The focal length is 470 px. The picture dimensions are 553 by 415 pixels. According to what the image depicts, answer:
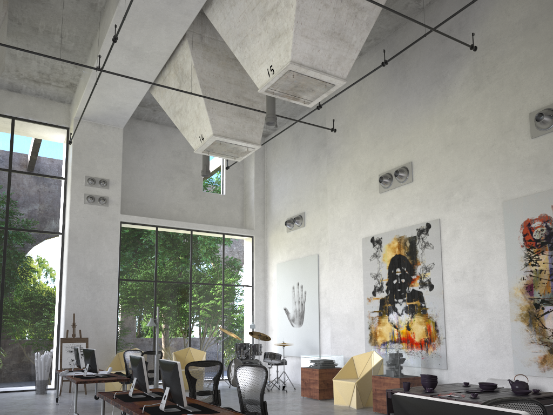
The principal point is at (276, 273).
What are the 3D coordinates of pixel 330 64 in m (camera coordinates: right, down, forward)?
(0.91, -3.56, 8.07)

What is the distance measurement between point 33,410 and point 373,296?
7802 mm

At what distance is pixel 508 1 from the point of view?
8.61 metres

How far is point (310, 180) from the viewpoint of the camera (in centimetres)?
1455

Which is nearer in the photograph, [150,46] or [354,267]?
[150,46]

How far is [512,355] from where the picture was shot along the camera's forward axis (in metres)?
8.17

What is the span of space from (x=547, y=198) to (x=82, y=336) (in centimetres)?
1171

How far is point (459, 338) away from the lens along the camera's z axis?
909 centimetres

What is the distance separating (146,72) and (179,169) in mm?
4955

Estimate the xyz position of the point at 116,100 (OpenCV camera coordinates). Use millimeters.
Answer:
(-4325, -4663, 12813)

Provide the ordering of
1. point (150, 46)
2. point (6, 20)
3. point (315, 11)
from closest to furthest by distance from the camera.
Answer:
point (315, 11)
point (6, 20)
point (150, 46)

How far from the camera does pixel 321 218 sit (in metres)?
14.0

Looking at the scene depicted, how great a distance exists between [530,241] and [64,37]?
1110 cm

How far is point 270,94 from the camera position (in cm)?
873

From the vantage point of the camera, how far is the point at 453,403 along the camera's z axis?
2.04 meters

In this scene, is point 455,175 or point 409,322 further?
point 409,322

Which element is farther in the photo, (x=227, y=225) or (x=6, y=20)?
(x=227, y=225)

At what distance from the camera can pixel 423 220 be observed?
10.0 meters

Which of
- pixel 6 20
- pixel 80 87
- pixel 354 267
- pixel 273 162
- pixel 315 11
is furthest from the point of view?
pixel 273 162

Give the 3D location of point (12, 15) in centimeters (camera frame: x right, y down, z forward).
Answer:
(-584, -570, 1048)

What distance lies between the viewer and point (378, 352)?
4304cm

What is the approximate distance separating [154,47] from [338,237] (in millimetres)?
6246

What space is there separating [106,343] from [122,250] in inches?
837
